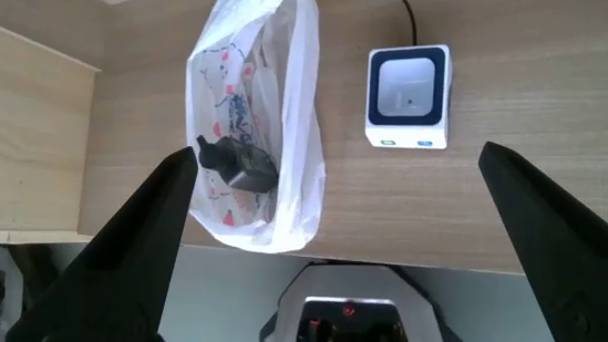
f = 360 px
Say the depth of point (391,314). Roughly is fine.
95 centimeters.
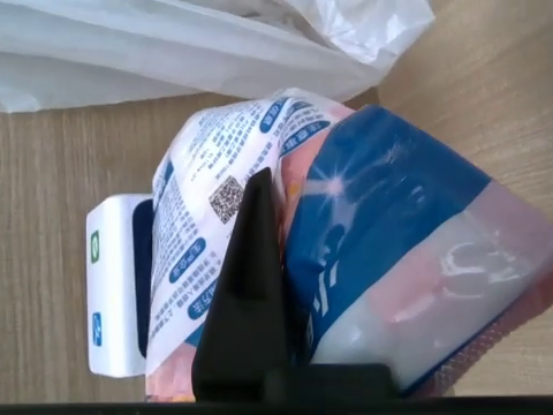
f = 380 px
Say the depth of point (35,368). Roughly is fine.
20 centimeters.
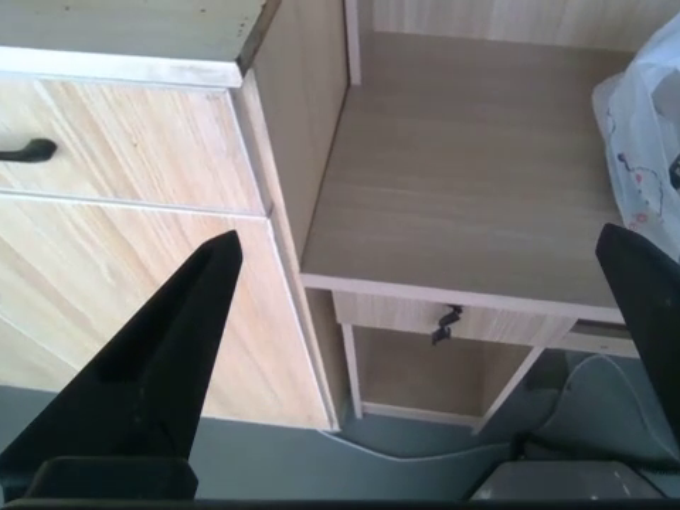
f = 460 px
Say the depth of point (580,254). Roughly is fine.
51 centimeters.
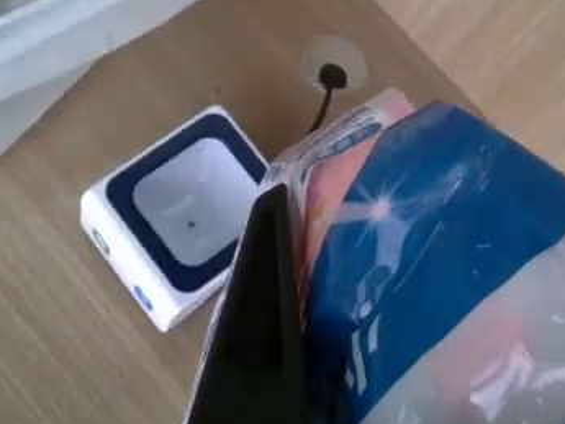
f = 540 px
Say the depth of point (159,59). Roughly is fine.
42 centimeters.
